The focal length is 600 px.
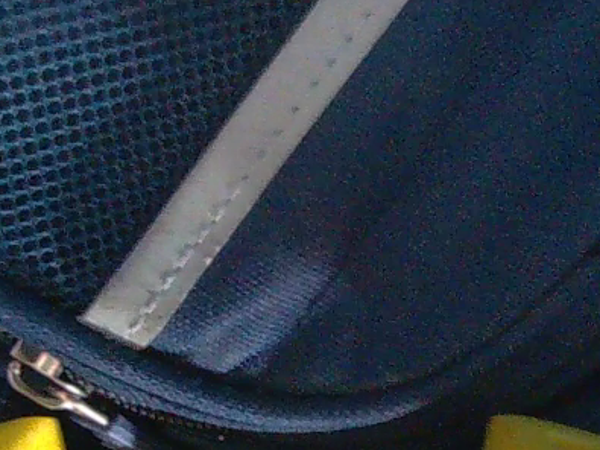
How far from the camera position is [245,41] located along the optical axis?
0.296 feet

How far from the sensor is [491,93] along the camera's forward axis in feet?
0.34

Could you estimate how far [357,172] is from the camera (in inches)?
3.90

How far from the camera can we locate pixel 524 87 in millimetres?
105

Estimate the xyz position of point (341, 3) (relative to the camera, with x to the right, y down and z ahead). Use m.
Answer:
(0.006, -0.034, 0.091)

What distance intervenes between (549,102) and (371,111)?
3.3cm

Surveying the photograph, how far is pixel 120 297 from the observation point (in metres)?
0.09

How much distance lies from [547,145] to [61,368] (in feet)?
0.30

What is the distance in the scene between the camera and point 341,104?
95 mm

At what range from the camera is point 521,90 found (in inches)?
4.12

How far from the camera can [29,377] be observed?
94mm

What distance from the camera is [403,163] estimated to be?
0.335ft

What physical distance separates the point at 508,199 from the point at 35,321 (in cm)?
8.1

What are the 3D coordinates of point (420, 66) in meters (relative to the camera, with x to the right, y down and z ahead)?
(0.019, -0.026, 0.098)

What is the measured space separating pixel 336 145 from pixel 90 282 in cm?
4.5

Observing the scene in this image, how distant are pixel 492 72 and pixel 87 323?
3.14 inches

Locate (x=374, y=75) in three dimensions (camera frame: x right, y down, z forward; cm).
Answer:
(1.2, -2.4, 9.5)

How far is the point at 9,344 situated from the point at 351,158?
63 mm
